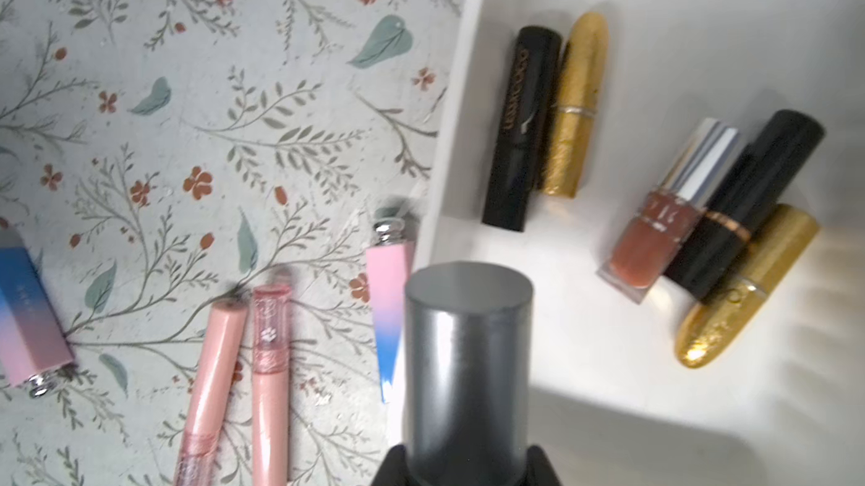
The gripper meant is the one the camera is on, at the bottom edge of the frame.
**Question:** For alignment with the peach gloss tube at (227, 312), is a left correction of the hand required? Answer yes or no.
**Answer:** yes

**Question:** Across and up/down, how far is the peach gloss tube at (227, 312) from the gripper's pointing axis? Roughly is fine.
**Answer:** left: 13 cm, down: 4 cm

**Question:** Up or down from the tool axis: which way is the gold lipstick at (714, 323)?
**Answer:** down

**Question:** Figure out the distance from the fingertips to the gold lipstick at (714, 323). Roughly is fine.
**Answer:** 13 cm

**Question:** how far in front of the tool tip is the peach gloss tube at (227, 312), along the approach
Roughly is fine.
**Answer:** 11 cm

